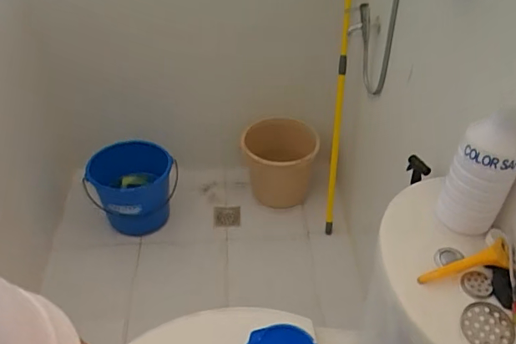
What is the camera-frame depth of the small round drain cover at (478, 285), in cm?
68.2
